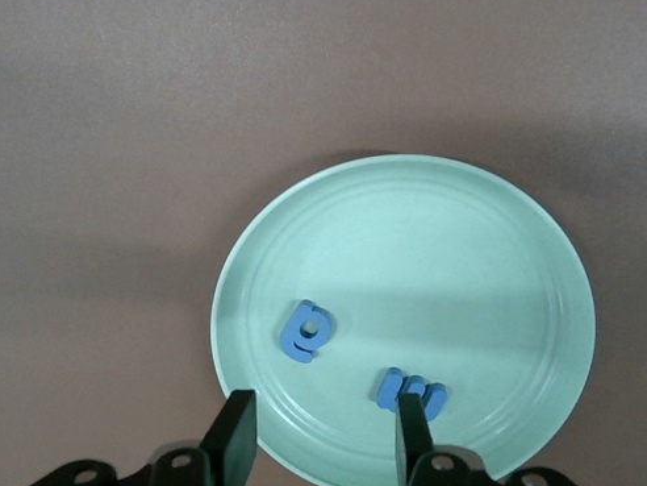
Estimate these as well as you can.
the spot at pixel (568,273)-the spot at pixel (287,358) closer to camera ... the spot at pixel (568,273)
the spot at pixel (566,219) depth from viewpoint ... 10.5 inches
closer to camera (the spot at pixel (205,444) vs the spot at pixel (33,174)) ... the spot at pixel (205,444)
